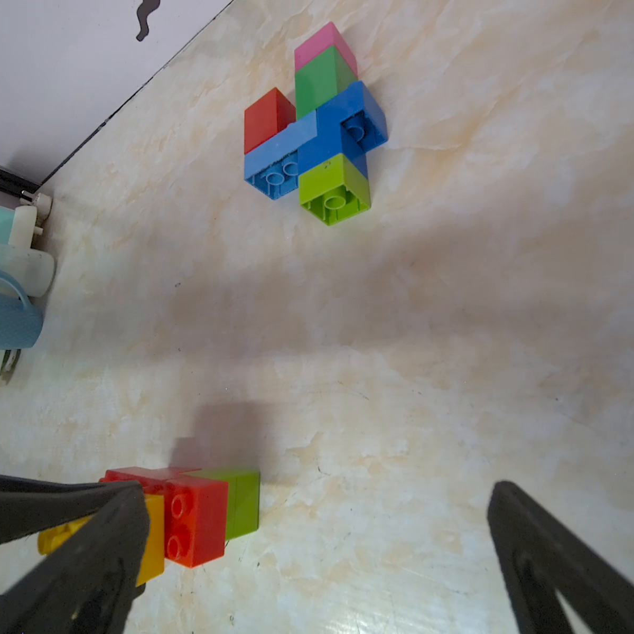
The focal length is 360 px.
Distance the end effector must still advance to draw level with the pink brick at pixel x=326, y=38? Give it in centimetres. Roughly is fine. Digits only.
21

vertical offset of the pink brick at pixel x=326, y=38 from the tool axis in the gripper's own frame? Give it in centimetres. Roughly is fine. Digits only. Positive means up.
13

